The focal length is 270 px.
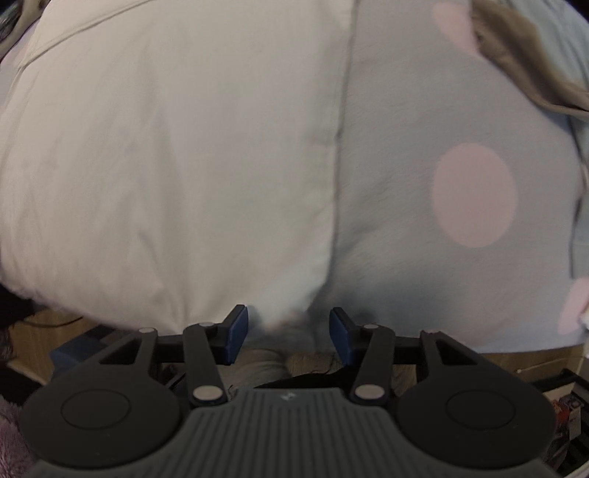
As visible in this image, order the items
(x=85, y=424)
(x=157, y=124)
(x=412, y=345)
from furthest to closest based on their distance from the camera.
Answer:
1. (x=157, y=124)
2. (x=412, y=345)
3. (x=85, y=424)

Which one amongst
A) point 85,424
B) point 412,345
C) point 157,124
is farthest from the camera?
point 157,124

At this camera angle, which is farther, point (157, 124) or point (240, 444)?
point (157, 124)

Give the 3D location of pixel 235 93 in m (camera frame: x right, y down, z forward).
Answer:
(-0.038, -0.110, 0.172)

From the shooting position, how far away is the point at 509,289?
155 millimetres

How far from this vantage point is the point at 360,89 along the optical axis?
162mm

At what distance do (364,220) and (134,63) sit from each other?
0.793ft

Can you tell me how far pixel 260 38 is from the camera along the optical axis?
16.7 centimetres

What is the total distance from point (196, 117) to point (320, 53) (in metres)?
0.102

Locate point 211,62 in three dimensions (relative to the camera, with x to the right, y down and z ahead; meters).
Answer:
(-0.059, -0.143, 0.173)

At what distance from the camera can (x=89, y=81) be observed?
0.615 feet

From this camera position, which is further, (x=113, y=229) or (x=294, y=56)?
(x=113, y=229)

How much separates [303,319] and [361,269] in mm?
49

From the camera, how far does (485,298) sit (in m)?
0.159

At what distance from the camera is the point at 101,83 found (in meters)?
0.186

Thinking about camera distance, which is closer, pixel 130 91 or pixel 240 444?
pixel 240 444

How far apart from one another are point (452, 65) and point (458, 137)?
0.065 m

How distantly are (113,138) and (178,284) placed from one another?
5.49 inches

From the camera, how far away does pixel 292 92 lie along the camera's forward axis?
16.7cm

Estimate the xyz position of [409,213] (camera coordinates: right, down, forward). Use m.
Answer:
(0.079, -0.021, 0.164)

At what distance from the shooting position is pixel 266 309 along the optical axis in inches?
6.32

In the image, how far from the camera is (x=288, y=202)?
17.4 cm

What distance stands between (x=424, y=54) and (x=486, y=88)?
5.7 centimetres
